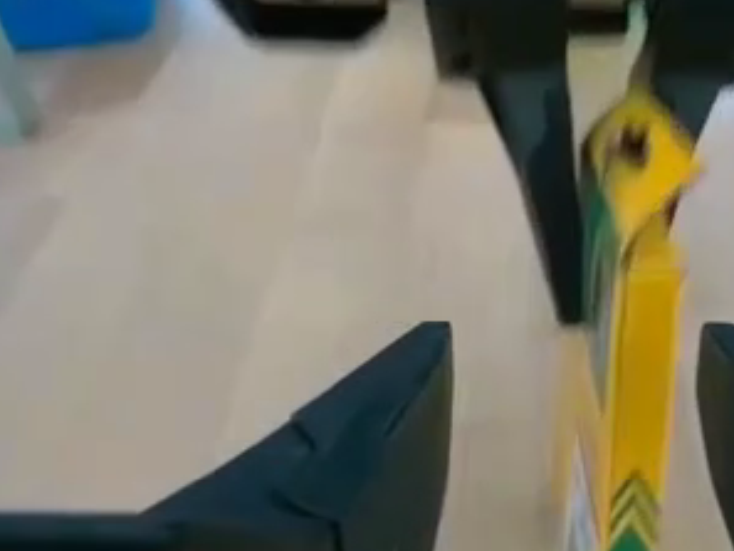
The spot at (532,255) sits 296 millimeters from the camera.
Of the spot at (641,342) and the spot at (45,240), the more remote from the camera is the spot at (45,240).
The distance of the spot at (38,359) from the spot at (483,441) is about 150 millimeters.
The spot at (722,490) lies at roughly 92 millimeters from the camera.
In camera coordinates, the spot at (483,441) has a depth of 240 millimeters.
